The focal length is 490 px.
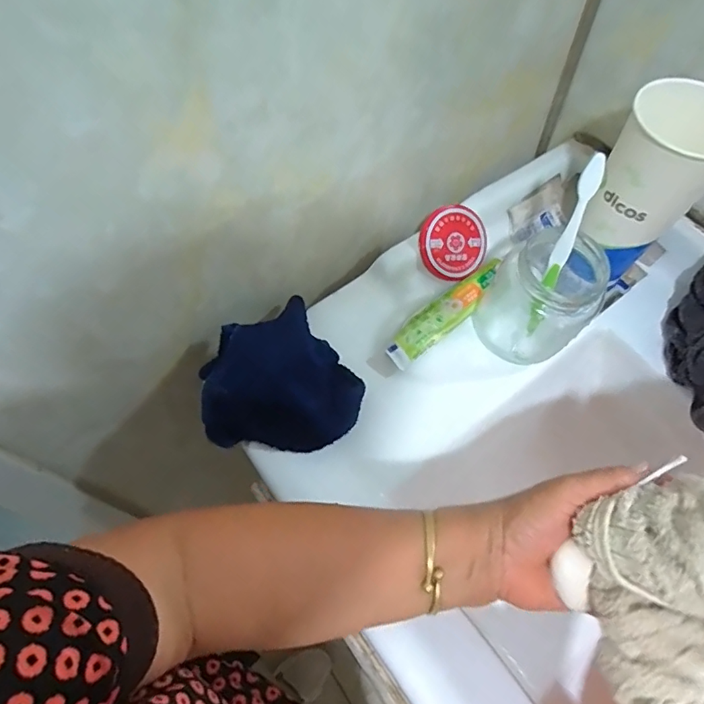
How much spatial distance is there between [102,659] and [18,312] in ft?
0.737

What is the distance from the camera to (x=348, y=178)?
0.416 metres

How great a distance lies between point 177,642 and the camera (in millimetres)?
265

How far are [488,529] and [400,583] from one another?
60 mm

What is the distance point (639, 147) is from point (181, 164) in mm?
329

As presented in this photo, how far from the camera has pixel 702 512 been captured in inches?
9.95

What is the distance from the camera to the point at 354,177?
1.381 ft

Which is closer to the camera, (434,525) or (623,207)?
(434,525)

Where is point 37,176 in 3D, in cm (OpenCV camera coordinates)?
(-17.1, -9.5, 26.7)

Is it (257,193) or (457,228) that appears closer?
(257,193)

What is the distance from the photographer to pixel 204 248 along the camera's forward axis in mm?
378

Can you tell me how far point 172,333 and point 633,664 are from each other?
0.388 m

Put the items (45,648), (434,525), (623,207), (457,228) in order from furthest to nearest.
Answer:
1. (457,228)
2. (623,207)
3. (434,525)
4. (45,648)

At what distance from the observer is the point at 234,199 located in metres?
0.360

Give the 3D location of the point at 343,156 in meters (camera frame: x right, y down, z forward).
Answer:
(-0.007, -0.157, 0.393)

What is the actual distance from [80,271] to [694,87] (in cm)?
45.3

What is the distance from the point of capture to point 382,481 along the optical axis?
41.2 cm

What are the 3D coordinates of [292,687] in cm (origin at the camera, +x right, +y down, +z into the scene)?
(-12.8, 72.9, 106.6)

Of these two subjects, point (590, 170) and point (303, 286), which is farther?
point (303, 286)

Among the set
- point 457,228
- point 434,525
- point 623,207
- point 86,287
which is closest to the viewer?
point 434,525

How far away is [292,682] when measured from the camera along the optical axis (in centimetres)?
107.5

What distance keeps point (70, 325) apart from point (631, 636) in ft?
1.297

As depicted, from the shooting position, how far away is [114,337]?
38.6 centimetres
